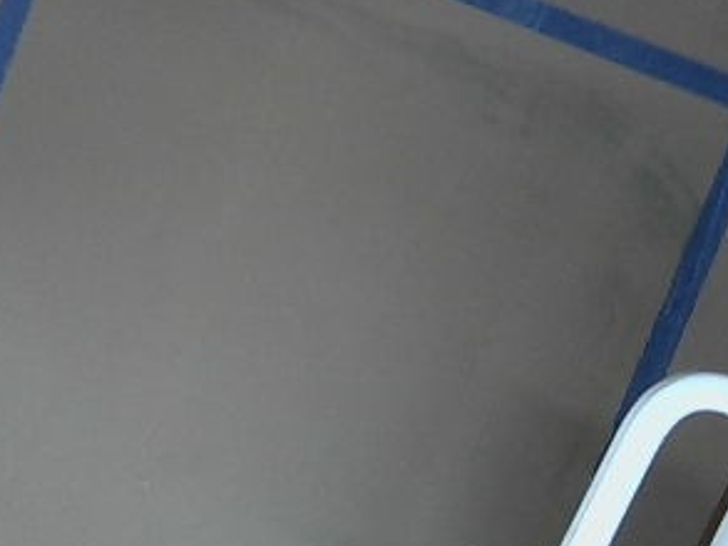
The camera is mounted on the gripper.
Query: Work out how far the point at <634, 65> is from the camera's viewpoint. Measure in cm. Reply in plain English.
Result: 37.8 centimetres, roughly.
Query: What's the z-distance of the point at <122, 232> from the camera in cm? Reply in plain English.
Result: Depth: 38.0 centimetres.
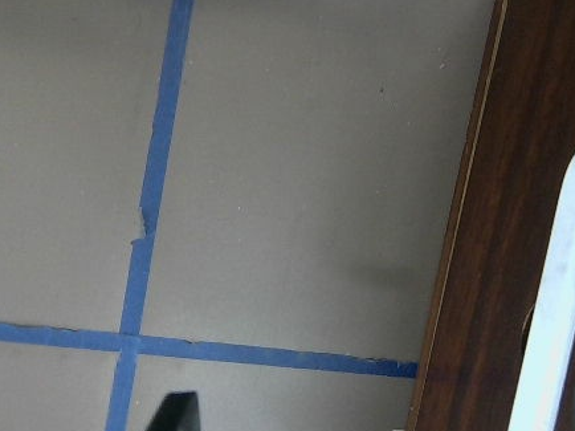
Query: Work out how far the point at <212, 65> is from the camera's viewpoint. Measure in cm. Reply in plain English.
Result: 30.6 centimetres, roughly.
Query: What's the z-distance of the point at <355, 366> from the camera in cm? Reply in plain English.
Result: Depth: 34.7 centimetres.
